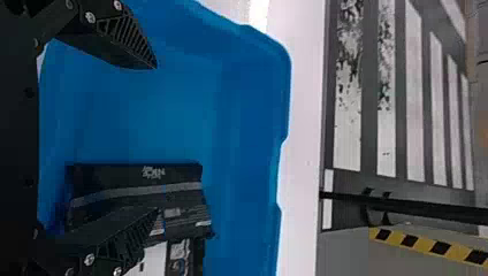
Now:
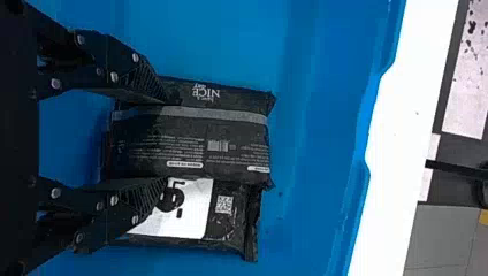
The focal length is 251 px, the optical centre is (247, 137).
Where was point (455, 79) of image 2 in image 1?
[336, 126]
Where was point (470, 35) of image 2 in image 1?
[340, 93]
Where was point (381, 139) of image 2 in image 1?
[286, 185]
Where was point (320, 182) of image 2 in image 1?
[247, 224]
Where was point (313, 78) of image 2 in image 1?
[235, 146]
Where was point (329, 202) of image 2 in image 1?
[255, 239]
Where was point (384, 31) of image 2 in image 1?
[279, 118]
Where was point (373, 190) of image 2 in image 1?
[285, 225]
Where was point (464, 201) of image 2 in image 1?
[357, 223]
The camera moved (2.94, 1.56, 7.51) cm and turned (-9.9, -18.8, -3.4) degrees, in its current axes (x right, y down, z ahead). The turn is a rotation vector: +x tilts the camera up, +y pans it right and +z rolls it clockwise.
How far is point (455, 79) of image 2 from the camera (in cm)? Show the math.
In image 1: (336, 126)
Lens distortion: small
Corrected for the turn = (336, 126) rotated by (9.9, 18.8, 3.4) degrees = (452, 84)
Parallax in y = 84 - 79 = 5 px, too small to triangulate
Depth by eye ~ 147.4 cm
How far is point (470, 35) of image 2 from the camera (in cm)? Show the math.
In image 1: (340, 93)
Lens distortion: small
Corrected for the turn = (340, 93) rotated by (9.9, 18.8, 3.4) degrees = (465, 41)
Parallax in y = 41 - 35 = 6 px, too small to triangulate
Depth by eye ~ 147.4 cm
